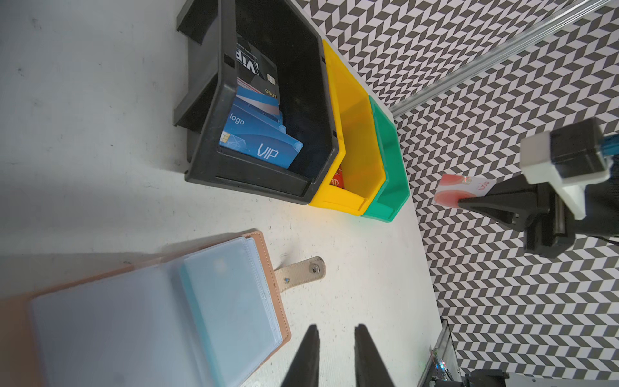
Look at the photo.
Before approaching the black bin @ [254, 177], how far must I move horizontally and vertically to be lined up?
A: 6 cm left and 3 cm up
B: 6 cm right and 3 cm up
C: 6 cm right and 3 cm down
D: 6 cm left and 3 cm down
Answer:
A: 6 cm left and 3 cm up
Would you say the tan card holder @ [151, 311] is left or right of the gripper?
A: right
B: left
Answer:
B: left
Looking down the gripper's axis, how far ahead of the tips is the black bin @ [254, 177]?
A: 28 cm
B: 18 cm
C: 11 cm
Answer:
C: 11 cm
Going 6 cm along the direction the fingers point: short of the tan card holder @ [151, 311] still?
A: No
B: Yes
Answer:
A: No
